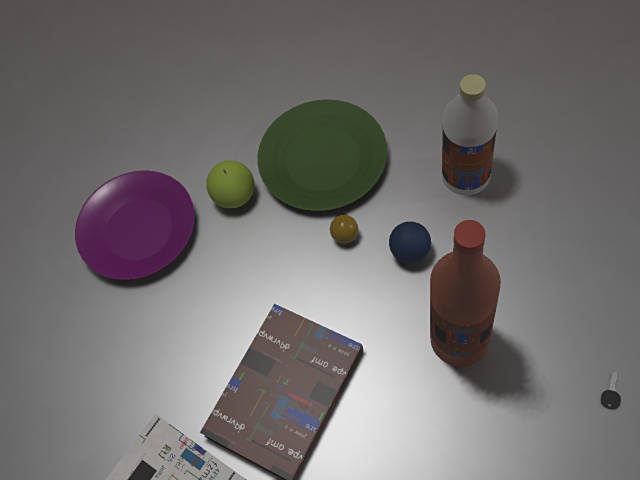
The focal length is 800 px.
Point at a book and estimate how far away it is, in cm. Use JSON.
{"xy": [283, 392], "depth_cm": 101.2}
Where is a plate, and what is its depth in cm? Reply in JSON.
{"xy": [322, 155], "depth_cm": 118.6}
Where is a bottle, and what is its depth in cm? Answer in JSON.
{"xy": [463, 298], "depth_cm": 84.4}
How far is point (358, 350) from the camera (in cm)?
102.6
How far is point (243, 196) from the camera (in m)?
1.130
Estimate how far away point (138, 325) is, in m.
1.104
